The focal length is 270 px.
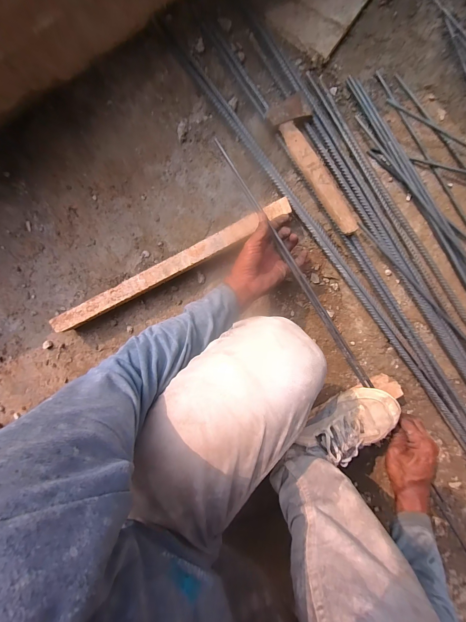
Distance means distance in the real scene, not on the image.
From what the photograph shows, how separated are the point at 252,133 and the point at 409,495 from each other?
0.696m

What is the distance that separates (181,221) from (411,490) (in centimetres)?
63.7

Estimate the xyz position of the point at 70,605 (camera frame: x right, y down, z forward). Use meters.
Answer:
(-0.068, 0.123, 0.114)

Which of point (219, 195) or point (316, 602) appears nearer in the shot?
point (316, 602)

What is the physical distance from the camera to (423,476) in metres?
0.423

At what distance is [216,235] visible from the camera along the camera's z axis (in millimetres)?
535

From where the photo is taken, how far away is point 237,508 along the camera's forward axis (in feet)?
1.104

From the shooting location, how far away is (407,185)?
1.720 feet

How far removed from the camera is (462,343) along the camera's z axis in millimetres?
532

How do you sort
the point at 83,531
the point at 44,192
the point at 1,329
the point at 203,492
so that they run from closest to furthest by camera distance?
1. the point at 83,531
2. the point at 203,492
3. the point at 44,192
4. the point at 1,329

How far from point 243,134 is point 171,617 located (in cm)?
64.3

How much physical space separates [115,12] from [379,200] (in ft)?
1.888

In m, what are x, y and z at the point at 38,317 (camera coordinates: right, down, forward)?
(-0.469, 0.016, 0.654)

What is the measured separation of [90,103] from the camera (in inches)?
21.48

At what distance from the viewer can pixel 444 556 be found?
1.993ft

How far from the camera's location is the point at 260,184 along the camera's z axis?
0.564 m

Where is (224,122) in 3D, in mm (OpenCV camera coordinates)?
(-17, -381, 550)

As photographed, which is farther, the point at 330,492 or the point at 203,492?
the point at 330,492

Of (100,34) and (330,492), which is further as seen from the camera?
(100,34)

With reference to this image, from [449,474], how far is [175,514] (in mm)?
617

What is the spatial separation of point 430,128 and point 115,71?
0.616m

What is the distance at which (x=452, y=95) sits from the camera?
1.693 ft

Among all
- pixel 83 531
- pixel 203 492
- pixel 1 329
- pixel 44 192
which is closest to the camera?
pixel 83 531
